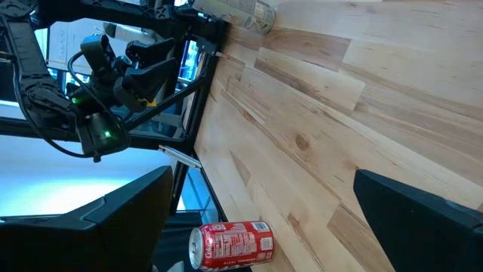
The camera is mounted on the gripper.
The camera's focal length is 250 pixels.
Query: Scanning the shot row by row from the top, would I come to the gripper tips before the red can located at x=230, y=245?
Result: Yes.
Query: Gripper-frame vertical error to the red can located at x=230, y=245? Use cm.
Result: 21.2 centimeters down.
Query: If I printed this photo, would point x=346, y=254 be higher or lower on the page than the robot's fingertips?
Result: Lower.
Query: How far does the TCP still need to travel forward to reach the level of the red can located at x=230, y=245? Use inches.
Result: 6.9 inches.
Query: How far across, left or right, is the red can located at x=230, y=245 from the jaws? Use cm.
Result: 3.2 centimeters left.
